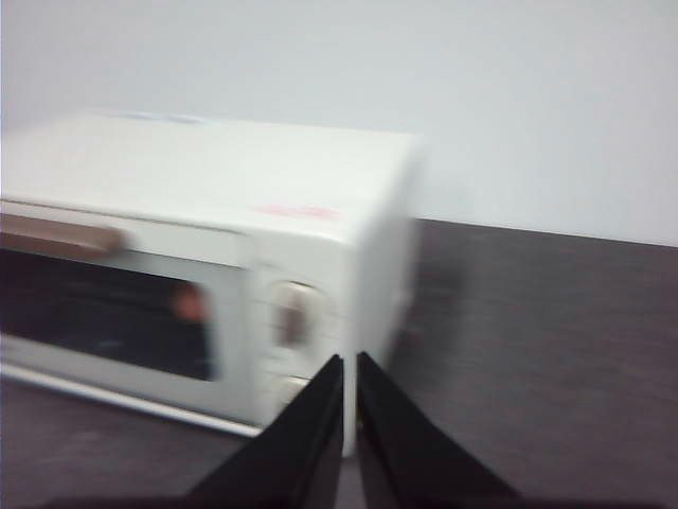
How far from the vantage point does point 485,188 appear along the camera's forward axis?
71.1cm

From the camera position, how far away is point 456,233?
2.348 feet

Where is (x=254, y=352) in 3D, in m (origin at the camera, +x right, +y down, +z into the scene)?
(-0.062, 0.066, 0.319)

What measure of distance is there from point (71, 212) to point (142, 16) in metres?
0.551

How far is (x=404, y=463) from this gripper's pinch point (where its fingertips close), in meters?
0.051

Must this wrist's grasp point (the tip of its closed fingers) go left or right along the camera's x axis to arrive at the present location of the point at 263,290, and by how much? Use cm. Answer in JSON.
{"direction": "left", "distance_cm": 5.2}

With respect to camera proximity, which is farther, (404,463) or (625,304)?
(625,304)

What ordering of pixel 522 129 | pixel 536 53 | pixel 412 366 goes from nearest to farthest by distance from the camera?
pixel 412 366, pixel 536 53, pixel 522 129

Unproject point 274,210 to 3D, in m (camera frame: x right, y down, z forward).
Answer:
(-0.044, -0.026, 0.287)

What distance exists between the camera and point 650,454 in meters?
0.380

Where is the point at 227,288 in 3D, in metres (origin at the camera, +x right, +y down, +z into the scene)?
(-0.075, 0.023, 0.299)

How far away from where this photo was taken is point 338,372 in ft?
0.357

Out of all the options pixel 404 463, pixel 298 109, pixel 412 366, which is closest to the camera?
pixel 404 463

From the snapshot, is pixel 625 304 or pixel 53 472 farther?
pixel 625 304

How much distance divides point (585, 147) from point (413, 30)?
28.1 centimetres

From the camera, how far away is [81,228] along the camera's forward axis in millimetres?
294

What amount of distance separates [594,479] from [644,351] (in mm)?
187

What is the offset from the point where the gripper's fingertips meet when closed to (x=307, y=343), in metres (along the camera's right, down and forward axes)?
(-0.026, 0.026, 0.173)

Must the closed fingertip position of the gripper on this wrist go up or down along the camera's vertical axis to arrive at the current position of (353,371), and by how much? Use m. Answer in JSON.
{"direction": "down", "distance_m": 0.046}

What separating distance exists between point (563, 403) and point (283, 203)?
0.311 metres

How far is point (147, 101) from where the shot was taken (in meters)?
0.785

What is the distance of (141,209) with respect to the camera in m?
0.289

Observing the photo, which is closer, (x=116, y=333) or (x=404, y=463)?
(x=404, y=463)

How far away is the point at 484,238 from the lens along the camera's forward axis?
70.6 centimetres

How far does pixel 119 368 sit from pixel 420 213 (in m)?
0.504

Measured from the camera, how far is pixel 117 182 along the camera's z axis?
0.325 metres

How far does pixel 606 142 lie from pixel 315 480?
0.688 m
